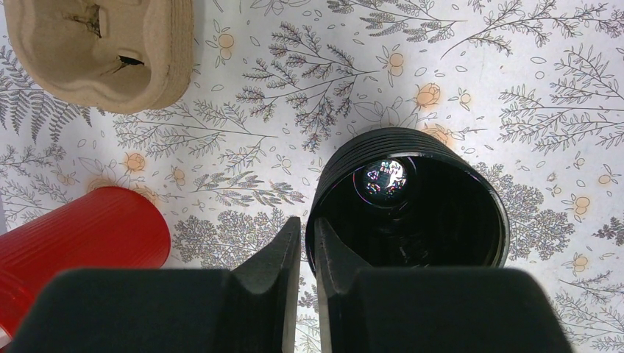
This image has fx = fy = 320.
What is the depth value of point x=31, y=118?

30.1 centimetres

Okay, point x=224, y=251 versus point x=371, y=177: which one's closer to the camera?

point x=371, y=177

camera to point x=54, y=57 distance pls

21.2 centimetres

